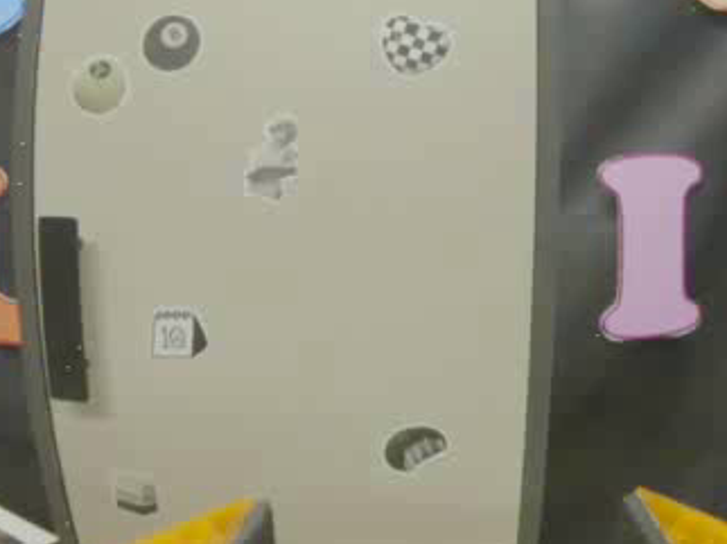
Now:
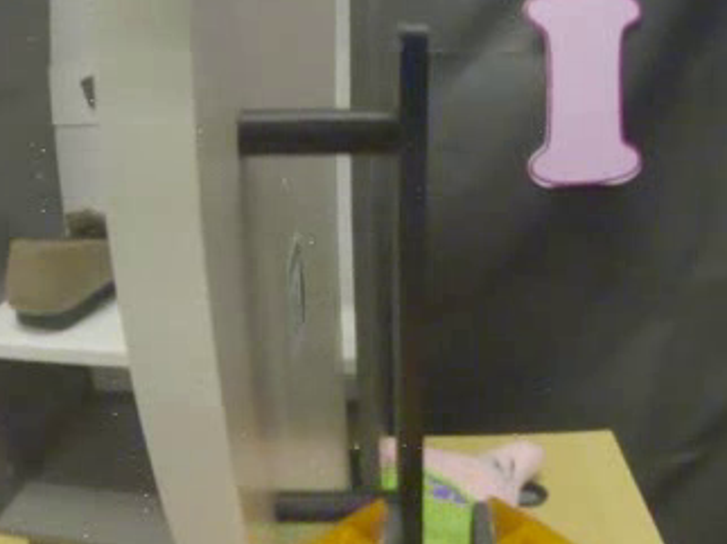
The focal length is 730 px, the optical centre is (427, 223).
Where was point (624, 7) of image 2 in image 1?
[687, 170]
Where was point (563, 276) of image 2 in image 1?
[628, 419]
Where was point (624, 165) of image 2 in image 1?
[686, 318]
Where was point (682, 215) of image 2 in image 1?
out of view
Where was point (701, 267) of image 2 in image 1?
out of view
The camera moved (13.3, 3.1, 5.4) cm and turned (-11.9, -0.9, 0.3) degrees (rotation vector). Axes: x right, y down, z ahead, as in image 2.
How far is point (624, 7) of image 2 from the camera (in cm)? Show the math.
In image 1: (687, 170)
Lens distortion: too large to triangulate
Depth by eye ~ 94.6 cm
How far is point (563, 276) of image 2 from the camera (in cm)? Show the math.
In image 1: (628, 419)
Lens distortion: too large to triangulate
Depth by eye ~ 106.6 cm
